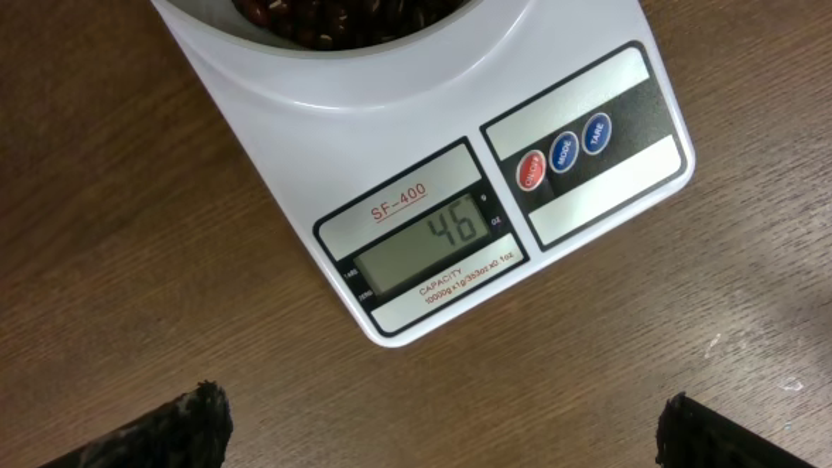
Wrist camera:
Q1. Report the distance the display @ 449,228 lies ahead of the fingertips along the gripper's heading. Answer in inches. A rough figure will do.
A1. About 4 inches

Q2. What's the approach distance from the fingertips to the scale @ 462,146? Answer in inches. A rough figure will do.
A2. About 4 inches

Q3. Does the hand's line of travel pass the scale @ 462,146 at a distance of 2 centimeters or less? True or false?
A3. False

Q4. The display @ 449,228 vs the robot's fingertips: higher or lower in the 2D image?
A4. Higher

